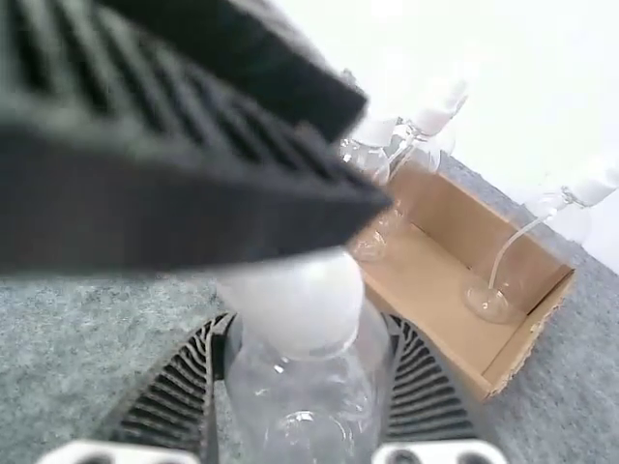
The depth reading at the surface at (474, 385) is 19.3 cm.
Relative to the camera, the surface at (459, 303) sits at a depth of 32.0 cm.
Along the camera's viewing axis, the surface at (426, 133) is 26.3 cm out.
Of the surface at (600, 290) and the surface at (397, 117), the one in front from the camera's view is the surface at (397, 117).
